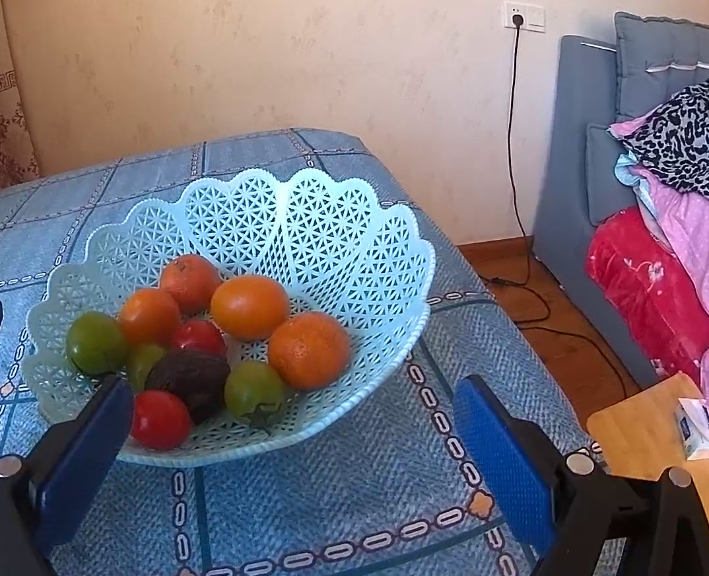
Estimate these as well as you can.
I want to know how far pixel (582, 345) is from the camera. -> Roughly 1.204m
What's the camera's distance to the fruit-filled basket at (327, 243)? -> Roughly 0.260m
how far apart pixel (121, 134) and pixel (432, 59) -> Roughly 0.936m
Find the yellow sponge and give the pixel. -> Not in view
